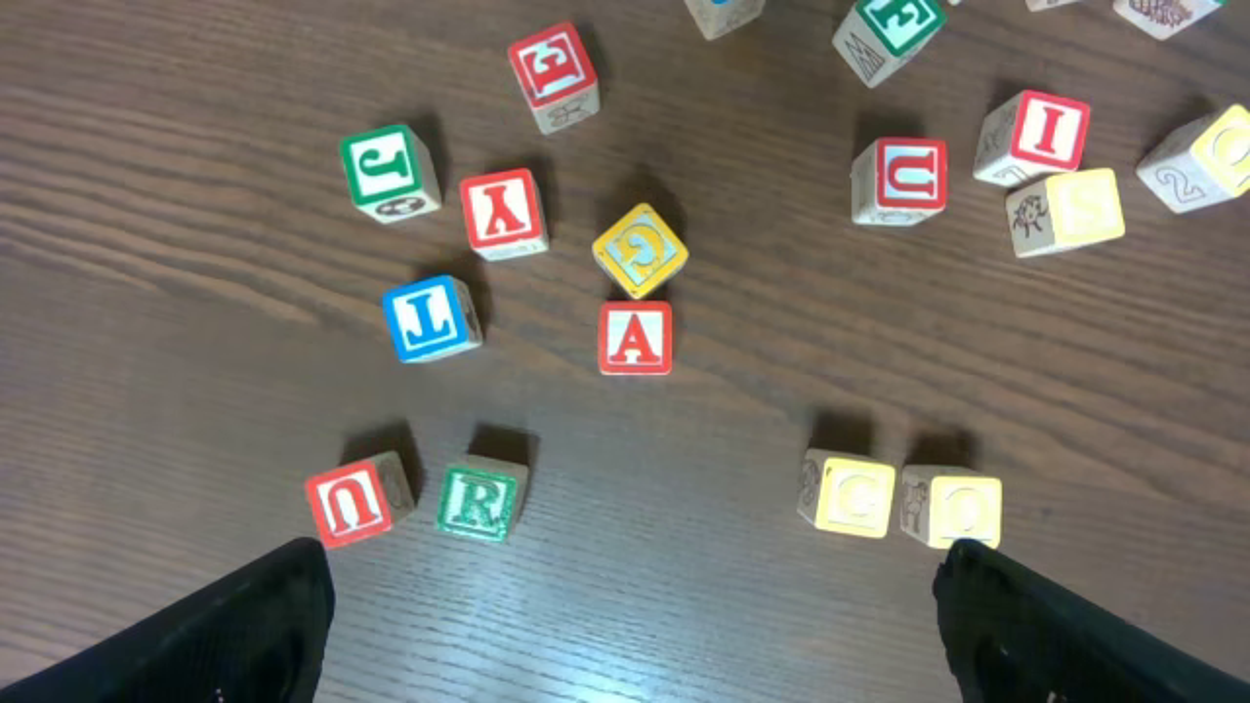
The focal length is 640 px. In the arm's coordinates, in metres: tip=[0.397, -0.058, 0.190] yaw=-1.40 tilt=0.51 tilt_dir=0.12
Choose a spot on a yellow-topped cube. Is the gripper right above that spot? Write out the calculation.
Yellow-topped cube: pixel (639, 250)
Spot straight below the gripper: (614, 447)
Error right in the picture ≈ 0.008 m
Error up in the picture ≈ 0.084 m
Picture right, in the arm's axes = (cos(yaw), sin(yaw)) = (cos(-1.40), sin(-1.40)) = (0.170, -0.985)
Picture up, in the arm's axes = (-sin(yaw), cos(yaw)) = (0.985, 0.170)
Move = error right * picture right + error up * picture up = 0.008 * (0.170, -0.985) + 0.084 * (0.985, 0.170) = (0.084, 0.006) m
Target = tip + move = (0.397, -0.058) + (0.084, 0.006) = (0.481, -0.052) m
Distance to move = sqrt(0.084^2 + 0.006^2) = 0.084 m
Lined up (within 0.02 m)? 0.084 >= 0.02, so no
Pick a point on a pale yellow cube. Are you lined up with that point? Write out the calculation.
Pale yellow cube: pixel (952, 496)
Spot straight below the gripper: (614, 447)
Error right in the picture ≈ 0.139 m
Error up in the picture ≈ -0.016 m
Picture right, in the arm's axes = (cos(yaw), sin(yaw)) = (cos(-1.40), sin(-1.40)) = (0.170, -0.985)
Picture up, in the arm's axes = (-sin(yaw), cos(yaw)) = (0.985, 0.170)
Move = error right * picture right + error up * picture up = 0.139 * (0.170, -0.985) + (-0.016) * (0.985, 0.170) = (0.008, -0.140) m
Target = tip + move = (0.397, -0.058) + (0.008, -0.140) = (0.405, -0.198) m
Distance to move = sqrt(0.008^2 + (-0.140)^2) = 0.140 m
Lined up (within 0.02 m)? 0.140 >= 0.02, so no
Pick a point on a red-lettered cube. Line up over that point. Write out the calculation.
Red-lettered cube: pixel (504, 225)
Spot straight below the gripper: (614, 447)
Error right in the picture ≈ -0.048 m
Error up in the picture ≈ 0.093 m
Picture right, in the arm's axes = (cos(yaw), sin(yaw)) = (cos(-1.40), sin(-1.40)) = (0.170, -0.985)
Picture up, in the arm's axes = (-sin(yaw), cos(yaw)) = (0.985, 0.170)
Move = error right * picture right + error up * picture up = -0.048 * (0.170, -0.985) + 0.093 * (0.985, 0.170) = (0.083, 0.063) m
Target = tip + move = (0.397, -0.058) + (0.083, 0.063) = (0.480, 0.005) m
Distance to move = sqrt(0.083^2 + 0.063^2) = 0.104 m
Lined up already (within 0.02 m)? 0.104 >= 0.02, so no
